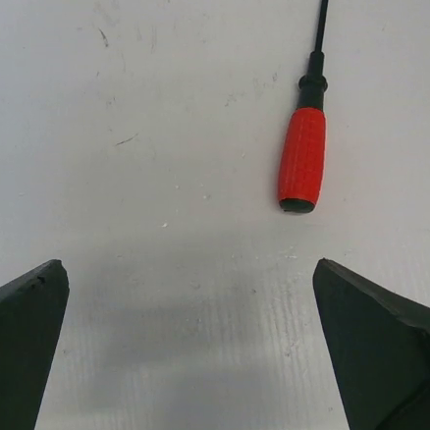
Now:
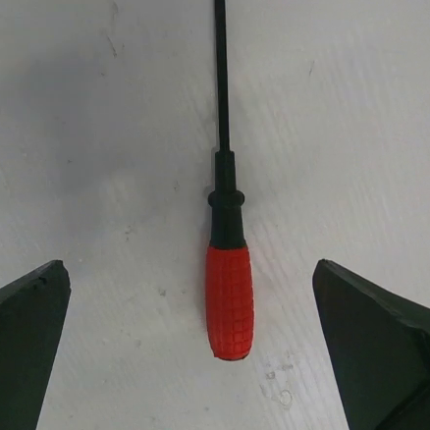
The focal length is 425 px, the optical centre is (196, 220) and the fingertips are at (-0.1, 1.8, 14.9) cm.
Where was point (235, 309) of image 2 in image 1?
[308, 161]
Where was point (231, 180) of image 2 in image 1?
[320, 68]
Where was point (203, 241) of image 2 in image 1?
[287, 116]
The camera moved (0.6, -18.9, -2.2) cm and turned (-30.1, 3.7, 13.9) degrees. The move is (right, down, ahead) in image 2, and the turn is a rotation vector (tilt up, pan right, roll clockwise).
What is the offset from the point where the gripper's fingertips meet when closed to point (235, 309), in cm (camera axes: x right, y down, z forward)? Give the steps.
Match in image 1: (308, 161)
Lens distortion: small
Without the rotation = (308, 161) rotated by (30.1, -3.7, -13.9) degrees = (251, -139)
Shift in y = -139 − 309 = -448 px
Pixels from centre = -139 − 220 = -359 px
Depth = (focal length × move down − pixels from centre × move ahead) ÷ shift = (425 × (-18.9) − (-359) × (-2.2)) ÷ (-448) = (-8032.5 − 789.8) ÷ (-448) = -8822.3 ÷ (-448) = 19.7 cm
Right of the camera = (x − centre x) × depth ÷ focal length = (235 − 196) × 19.7 ÷ 425 = 1.8 cm
Down from the camera = (y − centre y) × depth ÷ focal length = (309 − 220) × 19.7 ÷ 425 = 4.1 cm
Offset = (right, down, depth) − fingertips = (1.8, 4.1, 19.7) − (-0.1, 1.8, 14.9) = (1.9, 2.3, 4.8) cm
Is that point where the fingertips would close? no
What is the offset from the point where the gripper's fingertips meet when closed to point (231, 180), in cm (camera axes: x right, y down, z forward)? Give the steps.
Match in image 1: (320, 68)
Lens distortion: small
Without the rotation = (320, 68) rotated by (30.1, -3.7, -13.9) degrees = (248, -315)
Shift in y = -315 − 180 = -495 px
Pixels from centre = -315 − 220 = -535 px
Depth = (focal length × move down − pixels from centre × move ahead) ÷ shift = (425 × (-18.9) − (-535) × (-2.2)) ÷ (-495) = (-8032.5 − 1177) ÷ (-495) = -9209.5 ÷ (-495) = 18.6 cm
Right of the camera = (x − centre x) × depth ÷ focal length = (231 − 196) × 18.6 ÷ 425 = 1.5 cm
Down from the camera = (y − centre y) × depth ÷ focal length = (180 − 220) × 18.6 ÷ 425 = -1.8 cm
Offset = (right, down, depth) − fingertips = (1.5, -1.8, 18.6) − (-0.1, 1.8, 14.9) = (1.6, -3.6, 3.7) cm
Is that point where the fingertips would close? no
